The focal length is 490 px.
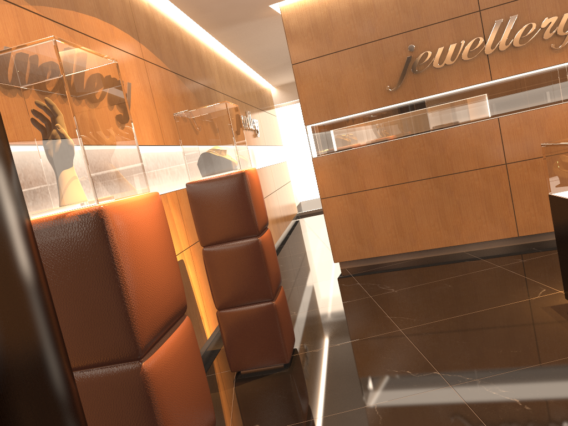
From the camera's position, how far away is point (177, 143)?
4.61 meters

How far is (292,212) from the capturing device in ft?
38.0

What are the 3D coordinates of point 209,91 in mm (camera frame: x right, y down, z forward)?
(-939, -1543, 6236)

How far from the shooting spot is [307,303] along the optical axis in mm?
5119

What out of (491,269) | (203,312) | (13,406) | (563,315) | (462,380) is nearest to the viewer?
(13,406)

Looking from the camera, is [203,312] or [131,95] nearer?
[131,95]

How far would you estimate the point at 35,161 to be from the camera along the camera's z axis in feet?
4.83

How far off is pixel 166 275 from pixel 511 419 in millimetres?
1905

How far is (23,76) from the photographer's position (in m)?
1.44

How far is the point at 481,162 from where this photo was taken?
5.50m

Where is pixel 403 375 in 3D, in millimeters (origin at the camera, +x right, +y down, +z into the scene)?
(767, 1041, 3157)

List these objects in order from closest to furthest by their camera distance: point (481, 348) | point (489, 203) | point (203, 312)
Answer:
1. point (481, 348)
2. point (203, 312)
3. point (489, 203)

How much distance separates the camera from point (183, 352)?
176cm

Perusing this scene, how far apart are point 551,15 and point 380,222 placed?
2.81m

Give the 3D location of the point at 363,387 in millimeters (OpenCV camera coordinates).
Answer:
(504, 1105, 3116)

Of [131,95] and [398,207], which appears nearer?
[131,95]

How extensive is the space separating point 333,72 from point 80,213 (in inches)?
190

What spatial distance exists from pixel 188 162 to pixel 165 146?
87 centimetres

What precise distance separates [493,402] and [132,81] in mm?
3338

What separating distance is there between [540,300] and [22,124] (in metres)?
3.81

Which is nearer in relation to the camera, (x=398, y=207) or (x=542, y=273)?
(x=542, y=273)

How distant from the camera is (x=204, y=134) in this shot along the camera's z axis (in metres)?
3.51

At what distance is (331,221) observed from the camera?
20.1ft
